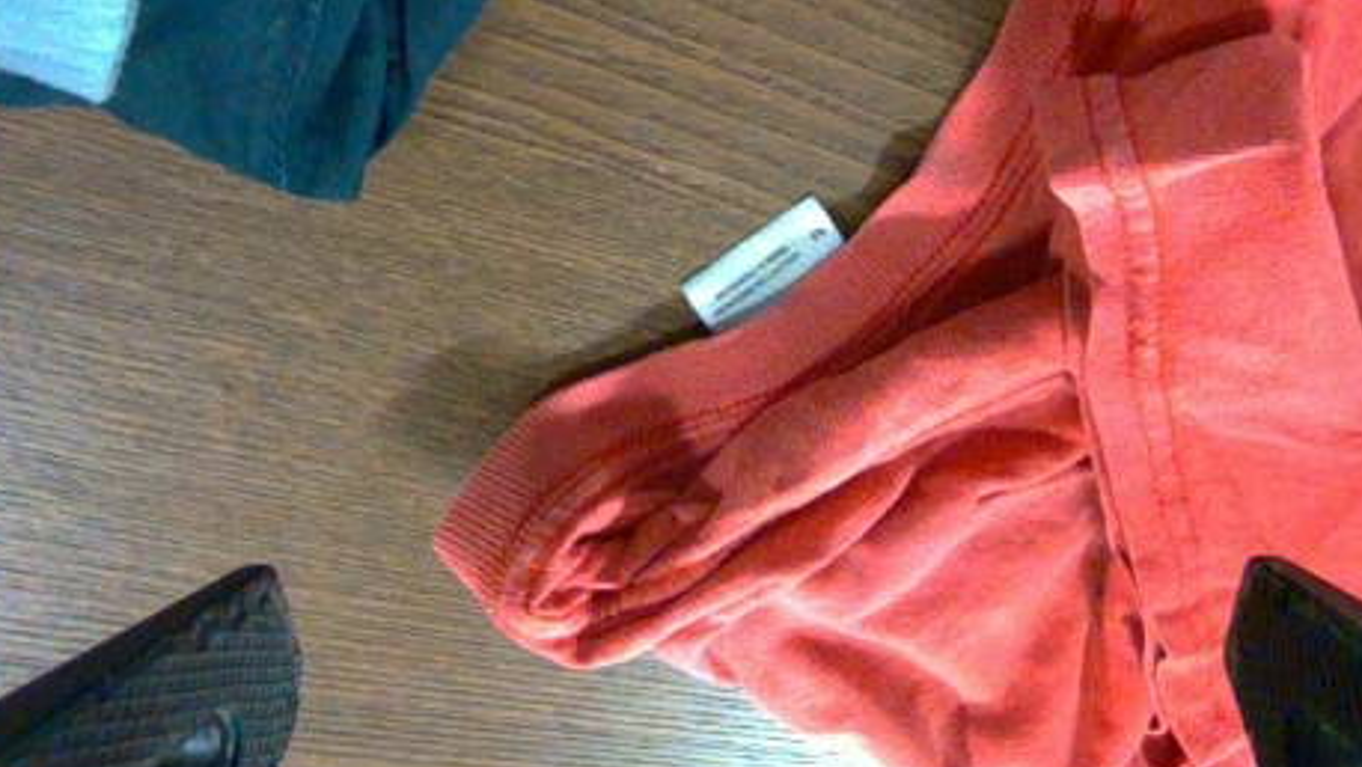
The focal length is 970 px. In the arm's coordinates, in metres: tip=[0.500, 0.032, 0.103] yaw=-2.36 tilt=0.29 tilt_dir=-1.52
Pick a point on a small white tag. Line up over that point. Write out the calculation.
Small white tag: pixel (771, 260)
Going straight down, the gripper lands at: (665, 310)
Error right in the image ≈ 0.023 m
Error up in the image ≈ 0.010 m
Image right, in the arm's axes = (cos(yaw), sin(yaw)) = (cos(-2.36), sin(-2.36)) = (-0.710, -0.704)
Image up, in the arm's axes = (-sin(yaw), cos(yaw)) = (0.704, -0.710)
Move = error right × image right + error up × image up = 0.023 × (-0.710, -0.704) + 0.010 × (0.704, -0.710) = (-0.009, -0.023) m
Goal = tip + move = (0.500, 0.032) + (-0.009, -0.023) = (0.491, 0.009) m
Length of the move = √((-0.009)² + (-0.023)²) = 0.025 m
Already lined up (within 0.02 m)? 0.025 ≥ 0.02, so no
